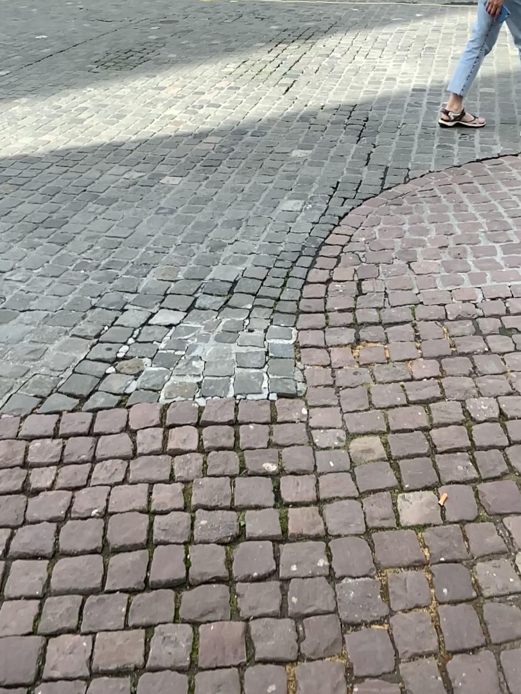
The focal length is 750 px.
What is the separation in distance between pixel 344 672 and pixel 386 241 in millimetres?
1947

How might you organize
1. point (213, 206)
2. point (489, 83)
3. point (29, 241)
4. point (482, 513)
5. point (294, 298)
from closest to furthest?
point (482, 513), point (294, 298), point (29, 241), point (213, 206), point (489, 83)

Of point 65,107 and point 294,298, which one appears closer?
point 294,298

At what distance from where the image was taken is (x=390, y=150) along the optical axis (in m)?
4.01

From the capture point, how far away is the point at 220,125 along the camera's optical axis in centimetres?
445

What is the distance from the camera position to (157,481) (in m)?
2.05

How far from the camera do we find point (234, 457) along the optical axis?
2.12m

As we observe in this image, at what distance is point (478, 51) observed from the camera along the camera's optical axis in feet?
13.4

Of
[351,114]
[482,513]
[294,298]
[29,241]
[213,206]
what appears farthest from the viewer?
[351,114]

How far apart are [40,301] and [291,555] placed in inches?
60.3

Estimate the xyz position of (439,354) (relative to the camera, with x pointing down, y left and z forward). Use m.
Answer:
(0.03, -0.58, 2.44)

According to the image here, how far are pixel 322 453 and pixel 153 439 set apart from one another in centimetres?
49

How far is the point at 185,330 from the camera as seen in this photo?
264 cm

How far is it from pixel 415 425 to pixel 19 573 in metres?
1.11

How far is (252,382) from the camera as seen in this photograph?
7.77 feet

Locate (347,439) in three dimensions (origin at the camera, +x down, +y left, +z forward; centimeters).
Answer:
(26, -25, 215)

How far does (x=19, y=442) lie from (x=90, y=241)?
1.28 metres

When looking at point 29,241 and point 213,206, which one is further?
point 213,206

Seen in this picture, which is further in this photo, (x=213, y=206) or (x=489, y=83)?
(x=489, y=83)

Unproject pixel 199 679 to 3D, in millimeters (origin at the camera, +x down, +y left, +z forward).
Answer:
(670, 122, 1561)

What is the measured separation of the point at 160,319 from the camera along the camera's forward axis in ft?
8.90

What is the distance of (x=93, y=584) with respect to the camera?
70.0 inches

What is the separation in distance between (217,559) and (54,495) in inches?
19.5
